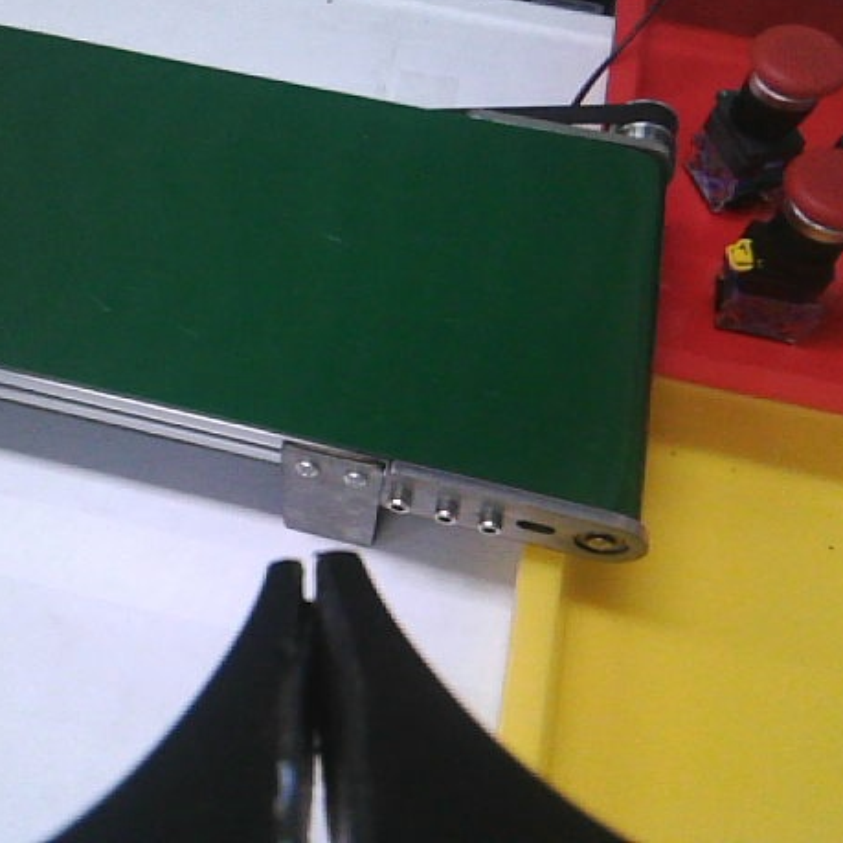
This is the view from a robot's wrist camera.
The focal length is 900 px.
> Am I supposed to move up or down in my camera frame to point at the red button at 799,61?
up
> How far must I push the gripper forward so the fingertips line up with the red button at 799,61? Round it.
around 28 centimetres
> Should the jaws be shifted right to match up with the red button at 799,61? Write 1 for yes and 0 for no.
1
